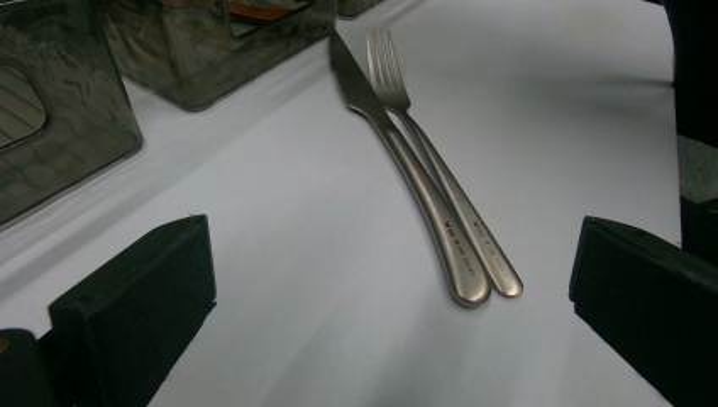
Is point (231,267) less than 6.4 cm away from where the picture was taken? (yes/no) Answer: no
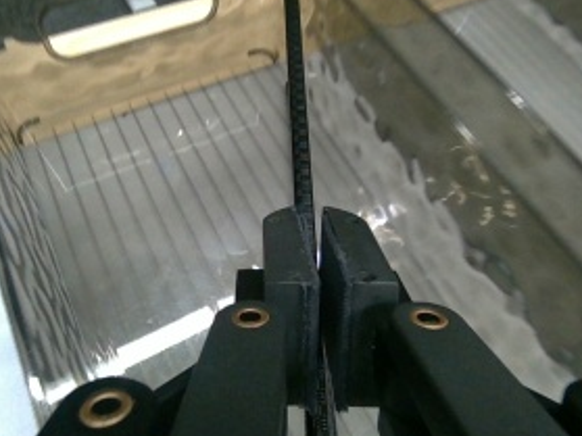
Is point (111,101) less than 18 cm away from where the picture was taken? (yes/no) Answer: no
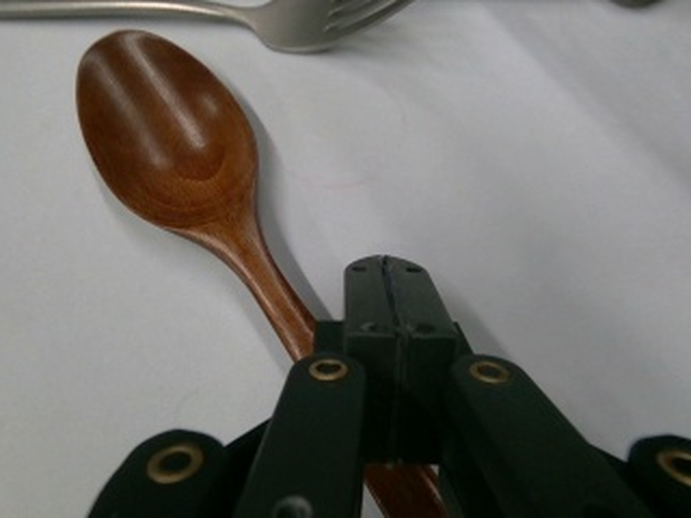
Is point (495,225) less than 6 cm away from where the picture was taken? (yes/no) Answer: no
